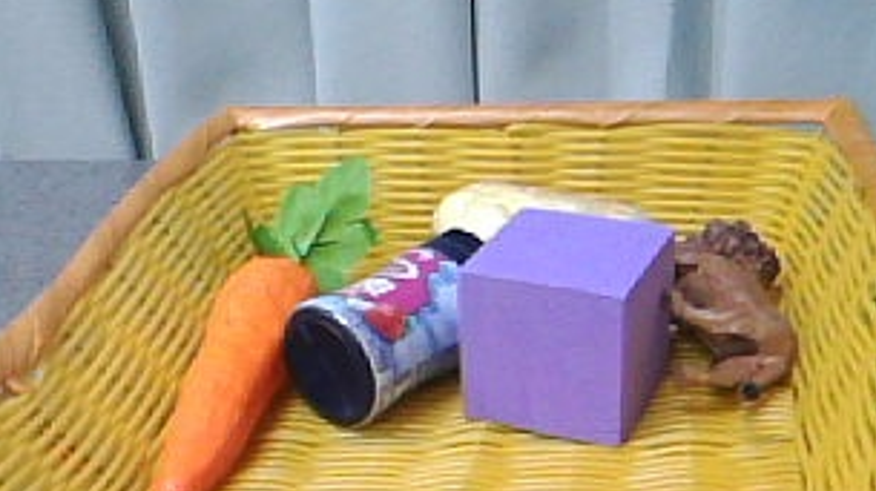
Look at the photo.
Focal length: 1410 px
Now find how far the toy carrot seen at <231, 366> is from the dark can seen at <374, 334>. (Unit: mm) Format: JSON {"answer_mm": 52}
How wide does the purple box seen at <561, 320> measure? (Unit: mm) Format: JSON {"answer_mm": 77}
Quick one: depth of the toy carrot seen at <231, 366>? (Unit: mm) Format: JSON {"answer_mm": 498}
